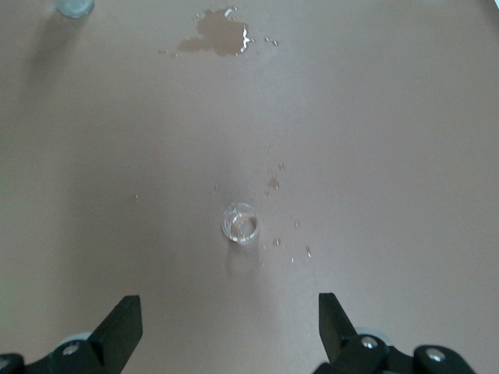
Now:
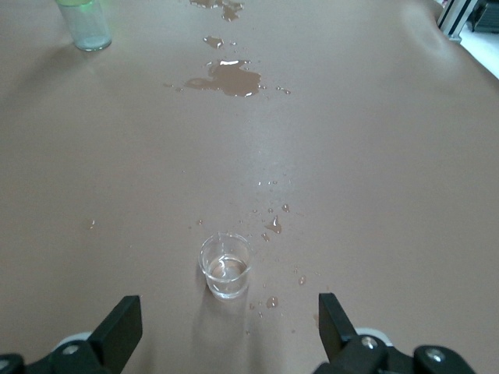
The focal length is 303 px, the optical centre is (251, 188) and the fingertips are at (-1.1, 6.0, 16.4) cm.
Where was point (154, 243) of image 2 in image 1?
[186, 210]
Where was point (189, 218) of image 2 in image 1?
[208, 185]
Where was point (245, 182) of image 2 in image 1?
[247, 147]
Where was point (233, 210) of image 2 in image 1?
[240, 174]
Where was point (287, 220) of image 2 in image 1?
[283, 177]
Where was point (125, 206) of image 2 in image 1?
[156, 181]
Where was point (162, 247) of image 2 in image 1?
[192, 212]
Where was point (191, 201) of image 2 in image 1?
[206, 170]
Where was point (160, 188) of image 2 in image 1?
[179, 161]
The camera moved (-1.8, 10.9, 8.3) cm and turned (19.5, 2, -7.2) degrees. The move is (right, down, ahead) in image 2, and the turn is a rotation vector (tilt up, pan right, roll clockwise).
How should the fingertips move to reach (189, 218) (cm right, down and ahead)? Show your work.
Match in image 1: (208, 185)
Lens distortion: small
Corrected for the turn = (208, 185) rotated by (-19.5, -2, 7.2) degrees = (188, 285)
Shift in y = 285 - 218 = 67 px
Pixels from centre = 285 - 188 = 97 px
Depth = (focal length * move down - pixels from centre * move ahead) / shift = (303 * 10.9 - 97 * 8.3) / 67 = (3302.7 - 805.1) / 67 = 2497.6 / 67 = 37.3 cm
Right of the camera = (x - centre x) * depth / focal length = (189 - 251) * 37.3 / 303 = -7.6 cm
Down from the camera = (y - centre y) * depth / focal length = (218 - 188) * 37.3 / 303 = 3.7 cm
From the fingertips = (right, down, depth) - fingertips = (-7.6, 3.7, 37.3) - (-1.1, 6.0, 16.4) = (-6.5, -2.3, 20.9) cm
Between the fingers? no
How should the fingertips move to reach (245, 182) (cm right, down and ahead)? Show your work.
Match in image 1: (247, 147)
Lens distortion: small
Corrected for the turn = (247, 147) rotated by (-19.5, -2, 7.2) degrees = (235, 250)
Shift in y = 250 - 182 = 68 px
Pixels from centre = 250 - 188 = 62 px
Depth = (focal length * move down - pixels from centre * move ahead) / shift = (303 * 10.9 - 62 * 8.3) / 68 = (3302.7 - 514.6) / 68 = 2788.1 / 68 = 41.0 cm
Right of the camera ≈ -0.7 cm
Down from the camera ≈ -0.7 cm
From the fingertips = (right, down, depth) - fingertips = (-0.7, -0.7, 41.0) - (-1.1, 6.0, 16.4) = (0.4, -6.7, 24.6) cm
Between the fingers? no
